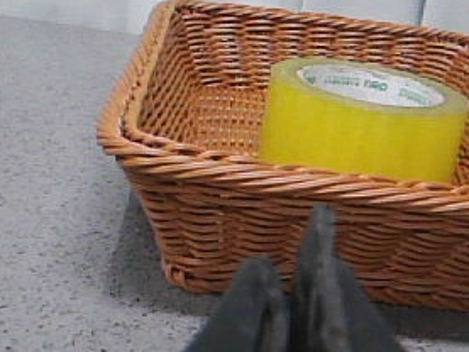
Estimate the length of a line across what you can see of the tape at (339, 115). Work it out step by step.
Physical span ≈ 10.4 cm
Edges: (266, 106), (463, 131)
Span in the image = √((463 − 266)² + (131 − 106)²) = 199 px
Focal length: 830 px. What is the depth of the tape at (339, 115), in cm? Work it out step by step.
Depth = focal length × physical span / span in the image = 830 × 10.4 / 199 = 43.4 cm
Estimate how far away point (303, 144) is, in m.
0.42
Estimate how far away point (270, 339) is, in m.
0.10
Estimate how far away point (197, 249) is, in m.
0.33
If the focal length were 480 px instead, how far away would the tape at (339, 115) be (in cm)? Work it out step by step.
Depth = focal length × physical span / span in the image = 480 × 10.4 / 199 = 25.1 cm
